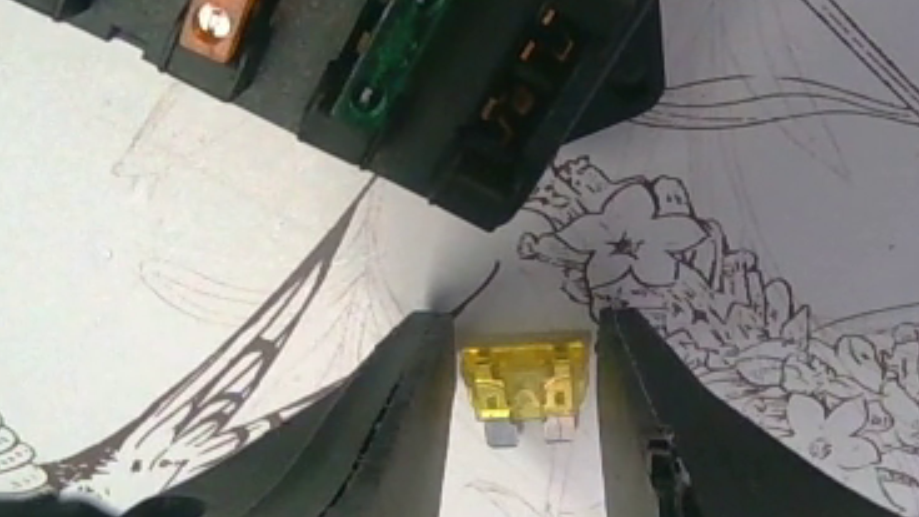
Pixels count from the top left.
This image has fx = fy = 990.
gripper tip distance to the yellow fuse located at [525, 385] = 0.4 in
